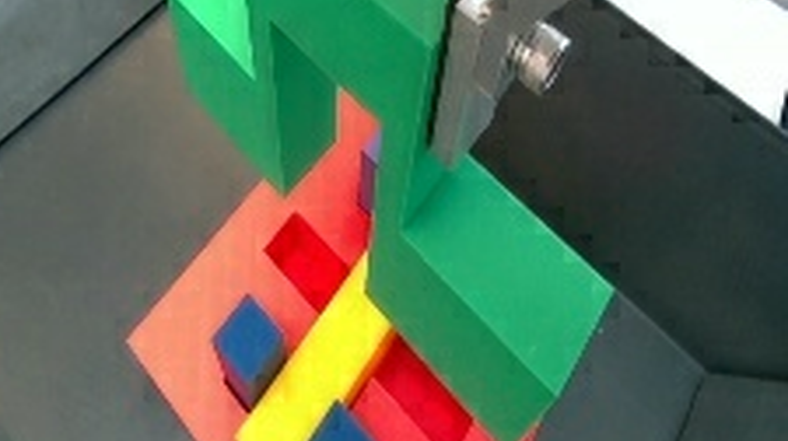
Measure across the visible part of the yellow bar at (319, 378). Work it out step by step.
Real span ≈ 3.7 cm
Edges: (293, 361), (348, 397)
Apparent span = √((348 - 293)² + (397 - 361)²) = 66 px
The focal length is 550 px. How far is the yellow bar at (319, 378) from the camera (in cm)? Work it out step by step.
Distance = focal length · real span / apparent span = 550 · 3.7 / 66 = 30.8 cm
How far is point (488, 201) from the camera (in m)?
0.161
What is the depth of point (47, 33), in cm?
51.0
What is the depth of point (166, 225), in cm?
46.3
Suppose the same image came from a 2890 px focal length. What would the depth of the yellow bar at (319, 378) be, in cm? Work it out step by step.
Distance = focal length · real span / apparent span = 2890 · 3.7 / 66 = 162.0 cm
